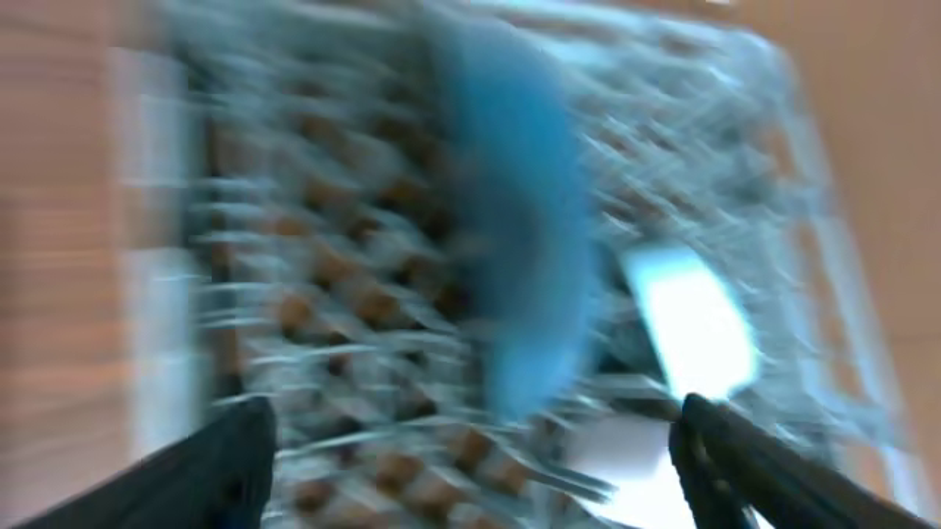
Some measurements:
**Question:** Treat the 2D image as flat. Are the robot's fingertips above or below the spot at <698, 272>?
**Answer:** below

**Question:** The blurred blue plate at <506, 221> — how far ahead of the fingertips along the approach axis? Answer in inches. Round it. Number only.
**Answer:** 7

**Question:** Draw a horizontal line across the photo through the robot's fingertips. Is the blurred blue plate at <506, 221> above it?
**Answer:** yes

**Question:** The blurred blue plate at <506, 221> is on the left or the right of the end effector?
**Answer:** right

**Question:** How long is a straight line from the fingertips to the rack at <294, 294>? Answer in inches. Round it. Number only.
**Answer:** 9

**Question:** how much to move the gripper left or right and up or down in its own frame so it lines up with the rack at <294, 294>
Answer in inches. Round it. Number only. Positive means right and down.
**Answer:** [-4, 3]

